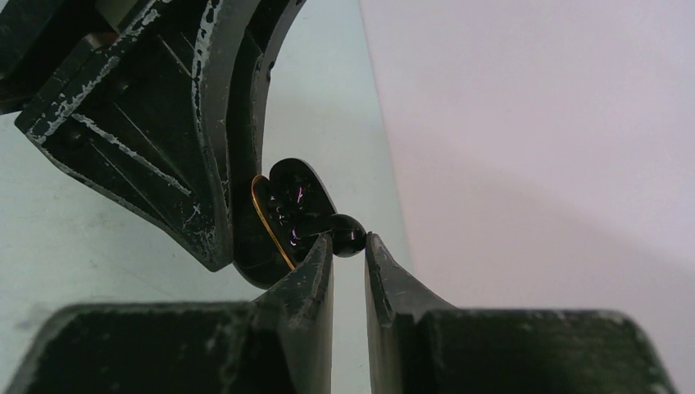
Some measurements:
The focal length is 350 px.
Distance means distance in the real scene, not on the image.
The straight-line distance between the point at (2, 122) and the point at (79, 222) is 89mm.
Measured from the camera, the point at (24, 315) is 249mm away.
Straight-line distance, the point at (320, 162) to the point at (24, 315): 406mm.
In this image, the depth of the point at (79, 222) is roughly 288mm.
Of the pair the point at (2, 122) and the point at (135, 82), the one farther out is the point at (2, 122).
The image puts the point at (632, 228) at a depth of 572mm.
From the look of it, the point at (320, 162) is 583mm from the camera.
